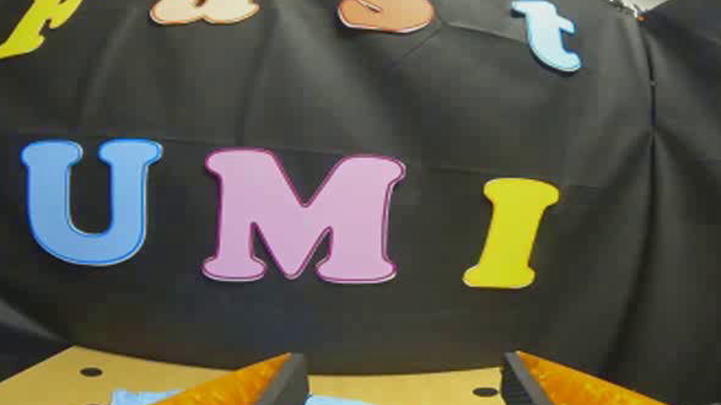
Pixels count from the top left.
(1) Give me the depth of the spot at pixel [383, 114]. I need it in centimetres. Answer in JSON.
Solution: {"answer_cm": 69.1}
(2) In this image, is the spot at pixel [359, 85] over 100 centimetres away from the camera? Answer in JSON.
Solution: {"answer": false}
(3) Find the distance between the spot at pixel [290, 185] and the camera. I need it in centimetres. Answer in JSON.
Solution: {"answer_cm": 68.2}
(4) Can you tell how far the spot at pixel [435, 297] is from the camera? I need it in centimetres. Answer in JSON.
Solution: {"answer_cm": 75.2}
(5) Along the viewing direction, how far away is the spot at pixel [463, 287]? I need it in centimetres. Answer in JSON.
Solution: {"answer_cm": 75.8}
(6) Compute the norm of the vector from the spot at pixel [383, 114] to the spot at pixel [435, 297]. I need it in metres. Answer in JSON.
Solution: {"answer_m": 0.436}
